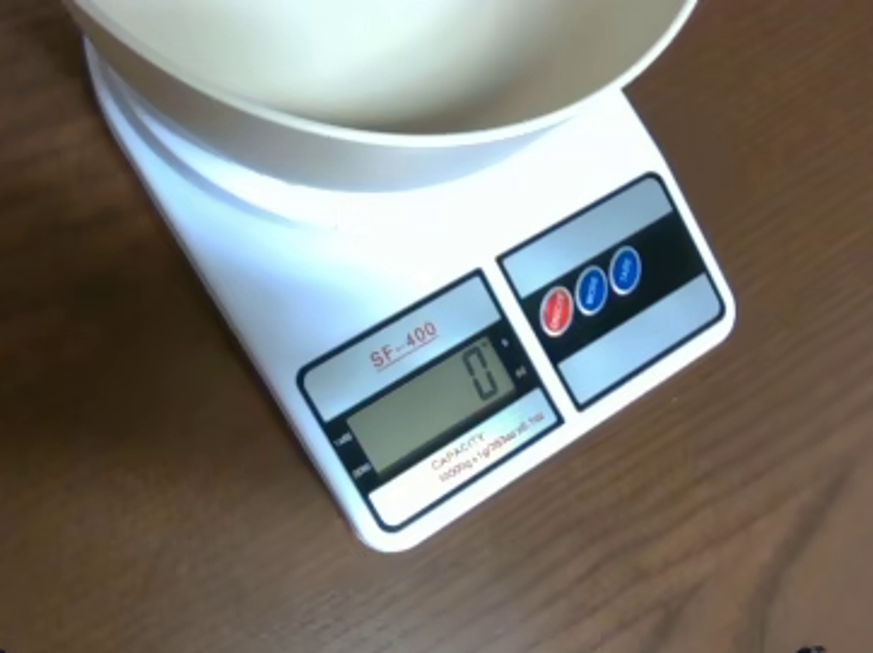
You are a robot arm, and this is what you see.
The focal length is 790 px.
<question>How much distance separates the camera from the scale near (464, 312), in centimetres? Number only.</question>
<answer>23.8</answer>
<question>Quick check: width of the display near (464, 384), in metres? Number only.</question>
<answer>0.018</answer>
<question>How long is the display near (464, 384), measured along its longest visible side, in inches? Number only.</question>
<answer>2.0</answer>
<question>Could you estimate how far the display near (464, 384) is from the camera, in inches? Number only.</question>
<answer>9.4</answer>
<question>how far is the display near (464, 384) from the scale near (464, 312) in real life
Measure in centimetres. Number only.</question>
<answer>2.2</answer>
